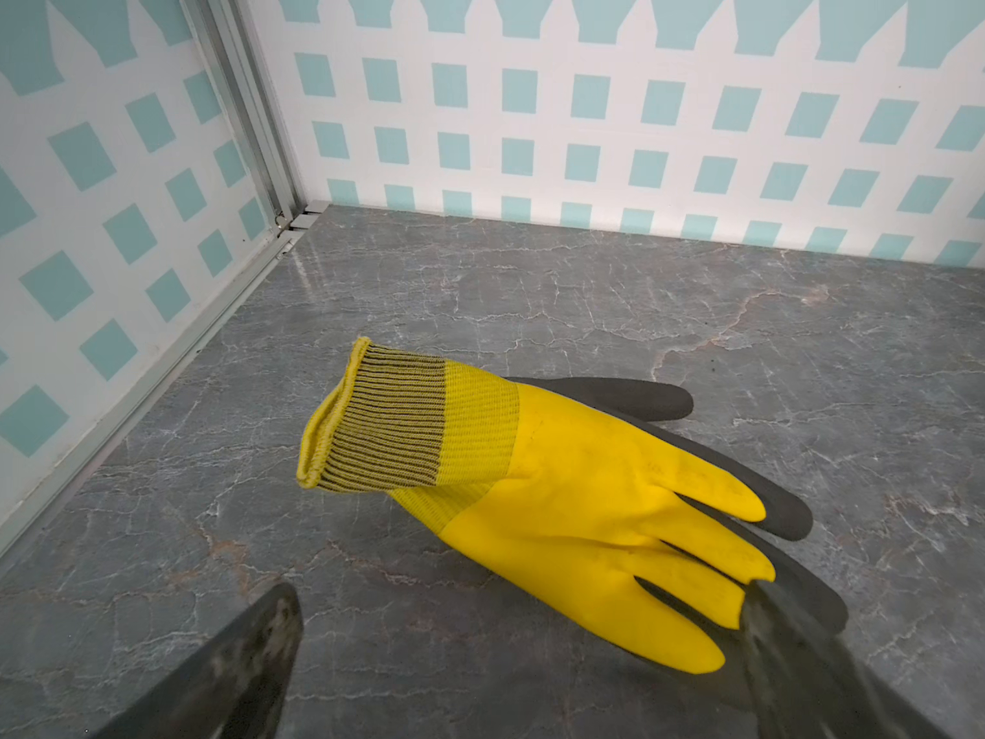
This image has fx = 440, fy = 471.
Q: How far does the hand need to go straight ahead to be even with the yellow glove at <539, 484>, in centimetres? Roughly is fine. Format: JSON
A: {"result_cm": 8}
